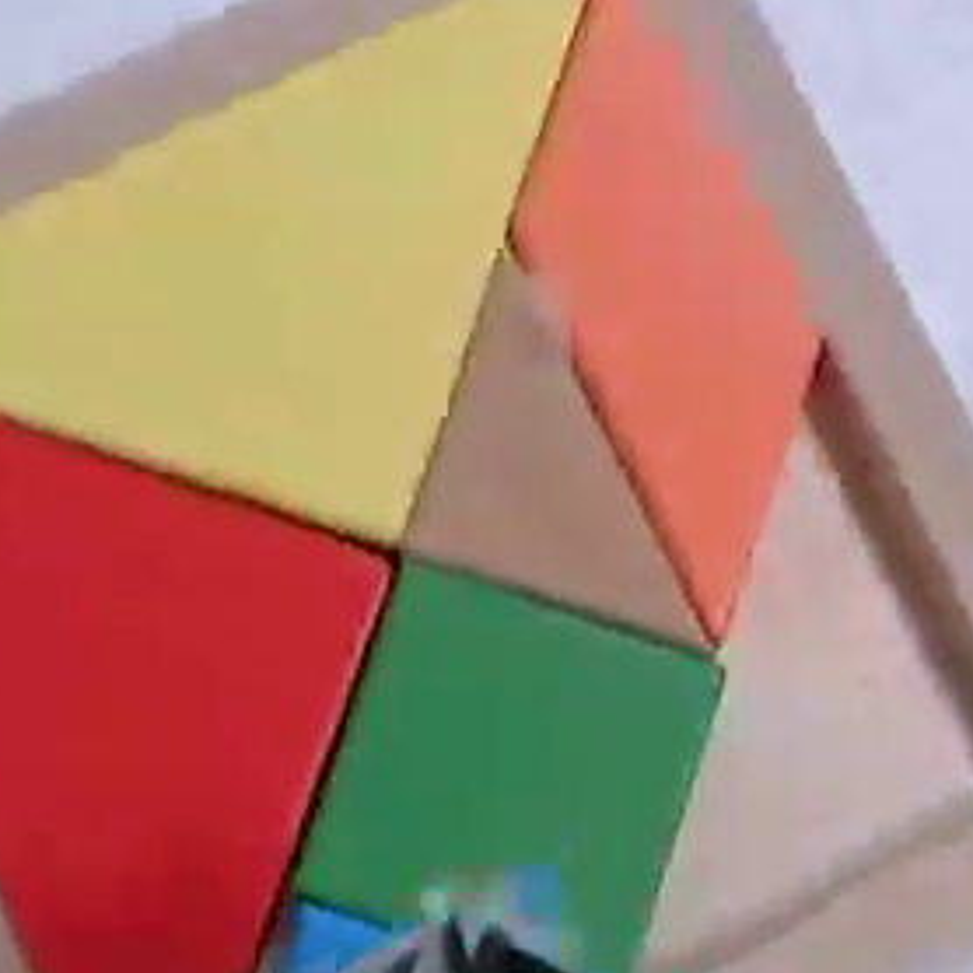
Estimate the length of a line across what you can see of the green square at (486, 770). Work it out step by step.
Actual size: about 3.4 cm
Edges: (349, 725), (678, 833)
Size in pixels = sqrt((678 - 349)^2 + (833 - 725)^2) = 346 px
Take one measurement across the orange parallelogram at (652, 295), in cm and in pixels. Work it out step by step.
Actual size: about 2.5 cm
Edges: (568, 338), (781, 232)
Size in pixels = sqrt((781 - 568)^2 + (338 - 232)^2) = 238 px
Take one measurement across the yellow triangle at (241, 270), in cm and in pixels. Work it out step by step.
Actual size: about 4.5 cm
Edges: (174, 127), (365, 536)
Size in pixels = sqrt((365 - 174)^2 + (536 - 127)^2) = 451 px
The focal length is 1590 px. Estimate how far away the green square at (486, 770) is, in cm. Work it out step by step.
Depth = focal length * actual size / size in pixels = 1590 * 3.4 / 346 = 15.6 cm
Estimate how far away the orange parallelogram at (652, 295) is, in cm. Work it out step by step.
Depth = focal length * actual size / size in pixels = 1590 * 2.5 / 238 = 16.7 cm
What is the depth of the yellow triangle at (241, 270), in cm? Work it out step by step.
Depth = focal length * actual size / size in pixels = 1590 * 4.5 / 451 = 15.9 cm
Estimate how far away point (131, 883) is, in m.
0.153
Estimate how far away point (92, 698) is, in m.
0.153
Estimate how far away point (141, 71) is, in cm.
15.9
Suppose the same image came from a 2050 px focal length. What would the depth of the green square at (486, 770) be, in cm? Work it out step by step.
Depth = focal length * actual size / size in pixels = 2050 * 3.4 / 346 = 20.1 cm
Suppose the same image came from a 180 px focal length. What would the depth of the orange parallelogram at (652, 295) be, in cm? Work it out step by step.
Depth = focal length * actual size / size in pixels = 180 * 2.5 / 238 = 1.9 cm
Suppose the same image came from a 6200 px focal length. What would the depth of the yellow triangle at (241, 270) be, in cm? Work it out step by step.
Depth = focal length * actual size / size in pixels = 6200 * 4.5 / 451 = 61.9 cm
